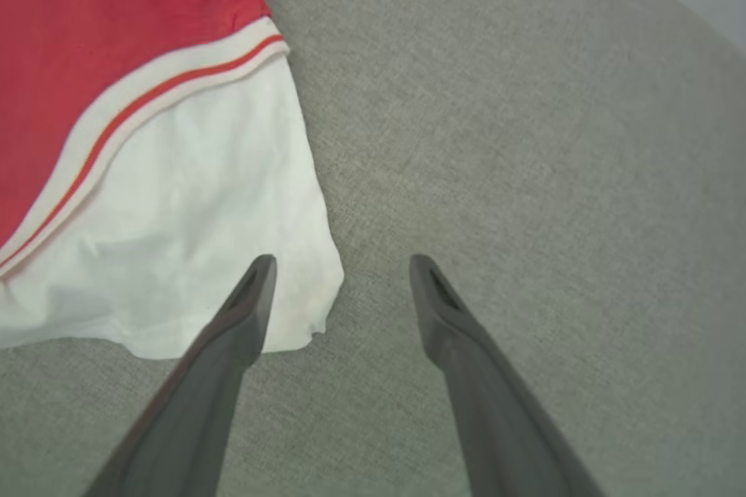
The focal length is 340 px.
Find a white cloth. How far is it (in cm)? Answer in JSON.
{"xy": [204, 201], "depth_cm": 14.2}
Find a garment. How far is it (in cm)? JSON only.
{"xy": [106, 152], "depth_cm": 13.8}
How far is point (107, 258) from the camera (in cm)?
13.2
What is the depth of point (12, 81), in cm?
13.9
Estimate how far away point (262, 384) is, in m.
0.147
